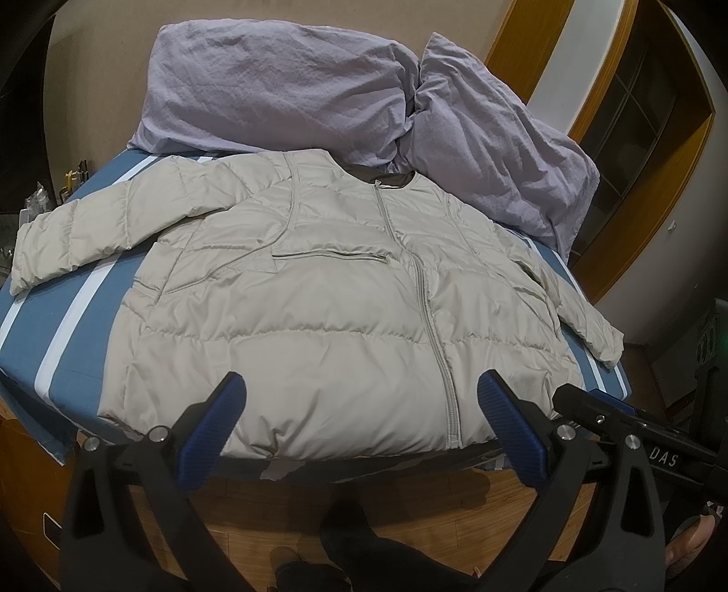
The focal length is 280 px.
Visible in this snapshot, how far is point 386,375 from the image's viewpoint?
19.4 cm

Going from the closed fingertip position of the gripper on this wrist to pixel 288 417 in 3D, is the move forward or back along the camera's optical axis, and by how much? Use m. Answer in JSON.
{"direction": "forward", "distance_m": 0.024}

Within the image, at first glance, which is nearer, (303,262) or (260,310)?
(260,310)

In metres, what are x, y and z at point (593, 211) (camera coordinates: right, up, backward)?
(1.323, 0.497, -1.142)

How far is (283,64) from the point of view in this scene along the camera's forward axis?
0.377 m

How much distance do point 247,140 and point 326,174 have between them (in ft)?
0.625

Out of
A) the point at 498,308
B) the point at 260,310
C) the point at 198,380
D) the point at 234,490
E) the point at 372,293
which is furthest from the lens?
the point at 234,490

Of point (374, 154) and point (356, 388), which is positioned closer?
point (356, 388)

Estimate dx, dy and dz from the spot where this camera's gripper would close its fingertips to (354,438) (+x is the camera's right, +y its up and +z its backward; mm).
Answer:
(-5, -56, -33)

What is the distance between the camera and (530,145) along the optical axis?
0.518m

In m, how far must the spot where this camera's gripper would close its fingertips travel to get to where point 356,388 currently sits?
0.054

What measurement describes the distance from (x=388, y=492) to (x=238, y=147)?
1.002 metres

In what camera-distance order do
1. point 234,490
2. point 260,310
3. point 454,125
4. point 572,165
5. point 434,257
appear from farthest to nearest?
point 234,490
point 572,165
point 454,125
point 434,257
point 260,310

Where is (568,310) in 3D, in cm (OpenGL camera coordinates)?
(38.7, -2.5, -42.1)

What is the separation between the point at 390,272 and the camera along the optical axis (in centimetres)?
27.9

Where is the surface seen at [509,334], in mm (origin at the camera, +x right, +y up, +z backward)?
(170, -43, -291)

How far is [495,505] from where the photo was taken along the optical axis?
0.748 m

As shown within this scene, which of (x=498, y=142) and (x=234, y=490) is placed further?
(x=234, y=490)

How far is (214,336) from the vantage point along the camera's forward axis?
20.3 centimetres

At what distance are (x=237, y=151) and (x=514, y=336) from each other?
567mm

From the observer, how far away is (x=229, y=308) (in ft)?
0.705

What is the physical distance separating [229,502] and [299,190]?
85.4 centimetres

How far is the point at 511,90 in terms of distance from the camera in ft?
1.553

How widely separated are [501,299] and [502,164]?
0.395 metres

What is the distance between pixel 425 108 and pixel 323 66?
0.789 feet

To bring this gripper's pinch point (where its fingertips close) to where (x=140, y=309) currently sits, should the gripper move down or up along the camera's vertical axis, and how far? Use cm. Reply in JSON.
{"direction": "up", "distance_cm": 2.4}

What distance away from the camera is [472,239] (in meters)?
0.451
